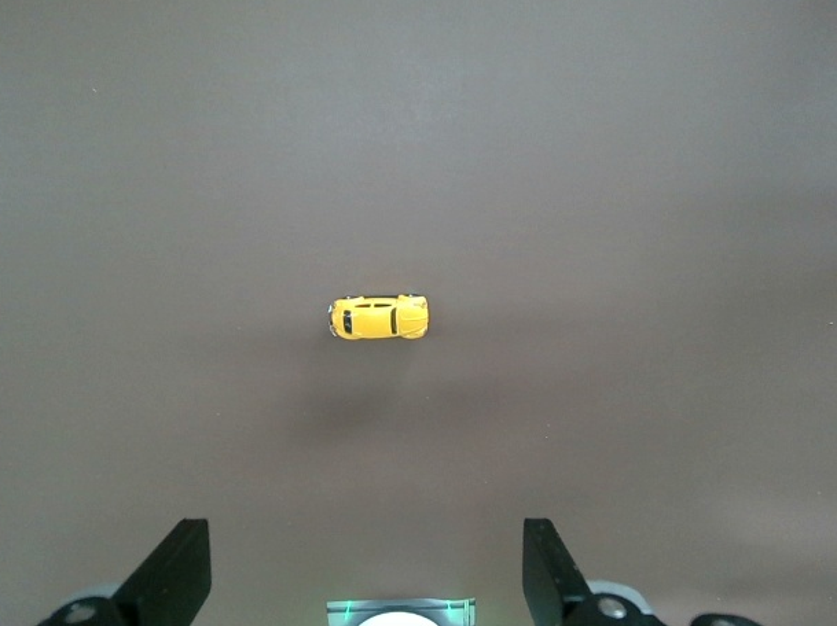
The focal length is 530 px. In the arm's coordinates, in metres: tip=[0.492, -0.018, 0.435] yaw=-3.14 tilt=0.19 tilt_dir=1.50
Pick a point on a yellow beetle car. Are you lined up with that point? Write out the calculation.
Yellow beetle car: pixel (377, 316)
Spot straight below the gripper: (397, 273)
Offset right in the picture ≈ -0.022 m
Offset up in the picture ≈ -0.041 m
Picture right, in the arm's axes = (cos(yaw), sin(yaw)) = (cos(-3.14), sin(-3.14)) = (-1.000, -0.002)
Picture up, in the arm's axes = (-sin(yaw), cos(yaw)) = (0.002, -1.000)
Move = offset right × picture right + offset up × picture up = -0.022 × (-1.000, -0.002) + (-0.041) × (0.002, -1.000) = (0.022, 0.041) m
Goal = tip + move = (0.492, -0.018) + (0.022, 0.041) = (0.514, 0.023) m
Length of the move = √(0.022² + 0.041²) = 0.047 m
Lined up (within 0.02 m)? 0.047 ≥ 0.02, so no
